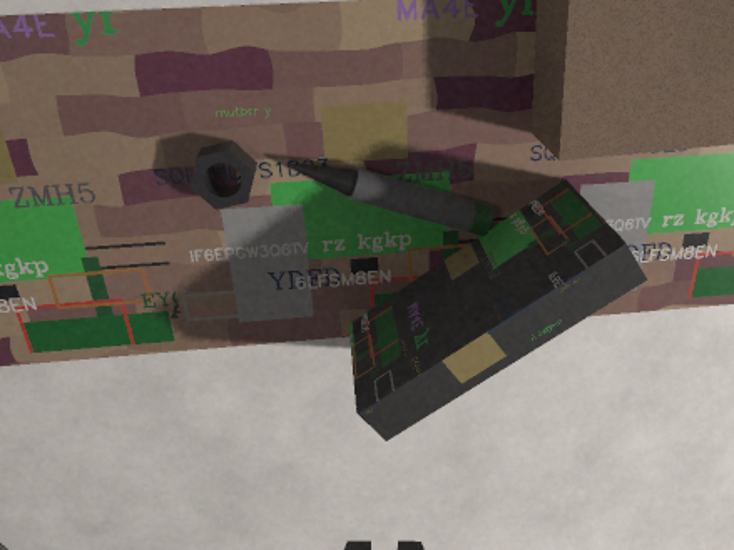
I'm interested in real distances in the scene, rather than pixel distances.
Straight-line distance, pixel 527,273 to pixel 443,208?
roughly 64mm
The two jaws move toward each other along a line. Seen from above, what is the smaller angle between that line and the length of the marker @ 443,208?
roughly 18°
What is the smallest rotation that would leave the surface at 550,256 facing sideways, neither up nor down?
roughly 0°
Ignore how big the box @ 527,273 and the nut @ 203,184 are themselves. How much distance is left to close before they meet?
roughly 110mm
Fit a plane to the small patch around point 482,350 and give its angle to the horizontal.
roughly 0°
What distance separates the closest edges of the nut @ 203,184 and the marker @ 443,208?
roughly 17mm
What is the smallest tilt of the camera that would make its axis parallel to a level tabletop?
roughly 61°
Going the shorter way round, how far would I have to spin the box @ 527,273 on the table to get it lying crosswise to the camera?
roughly 36°
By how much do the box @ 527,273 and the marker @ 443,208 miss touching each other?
roughly 5mm
